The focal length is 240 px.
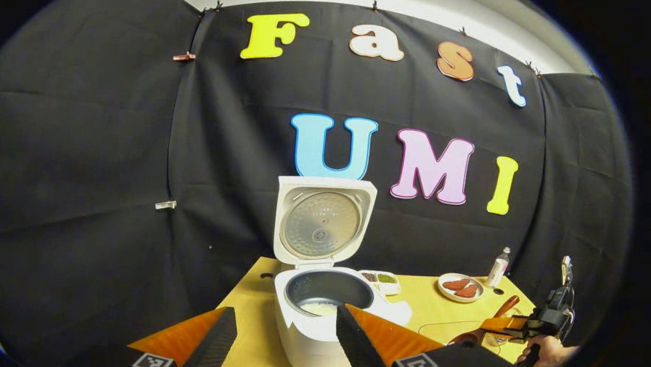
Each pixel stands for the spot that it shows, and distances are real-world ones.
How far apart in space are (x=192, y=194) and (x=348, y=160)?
658 millimetres

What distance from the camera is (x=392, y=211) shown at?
35.39 inches

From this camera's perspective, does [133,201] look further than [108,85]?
Yes

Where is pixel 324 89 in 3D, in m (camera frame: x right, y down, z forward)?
(0.008, -0.424, 0.852)

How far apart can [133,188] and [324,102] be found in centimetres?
79.9

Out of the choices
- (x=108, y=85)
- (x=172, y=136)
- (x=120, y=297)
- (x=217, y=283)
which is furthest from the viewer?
(x=217, y=283)

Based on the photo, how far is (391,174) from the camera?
0.891 m

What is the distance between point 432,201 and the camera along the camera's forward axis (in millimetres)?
894

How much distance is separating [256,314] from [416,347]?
1.969 feet

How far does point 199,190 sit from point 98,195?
17.39 inches

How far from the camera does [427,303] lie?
25.30 inches

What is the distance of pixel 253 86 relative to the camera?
83.2 centimetres

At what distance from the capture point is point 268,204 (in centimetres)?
90.3

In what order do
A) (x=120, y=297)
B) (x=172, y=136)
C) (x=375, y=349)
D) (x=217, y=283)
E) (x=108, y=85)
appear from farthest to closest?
1. (x=217, y=283)
2. (x=172, y=136)
3. (x=120, y=297)
4. (x=108, y=85)
5. (x=375, y=349)

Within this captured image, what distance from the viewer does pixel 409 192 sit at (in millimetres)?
893

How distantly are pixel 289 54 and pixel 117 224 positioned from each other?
98.5cm

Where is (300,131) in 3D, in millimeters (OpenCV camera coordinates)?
(-92, -229, 870)

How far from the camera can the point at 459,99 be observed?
83.4cm

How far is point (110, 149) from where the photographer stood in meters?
0.488

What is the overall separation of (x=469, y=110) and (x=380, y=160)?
1.697ft

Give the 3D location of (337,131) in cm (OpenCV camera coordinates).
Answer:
(5.2, -22.8, 87.5)

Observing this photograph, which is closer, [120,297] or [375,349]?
[375,349]

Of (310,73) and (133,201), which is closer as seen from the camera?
(133,201)
